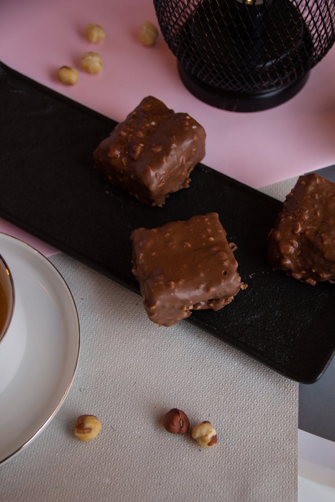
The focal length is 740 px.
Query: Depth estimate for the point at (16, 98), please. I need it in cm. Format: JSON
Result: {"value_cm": 46.9}
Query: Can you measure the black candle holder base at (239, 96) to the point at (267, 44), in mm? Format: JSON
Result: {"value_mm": 38}
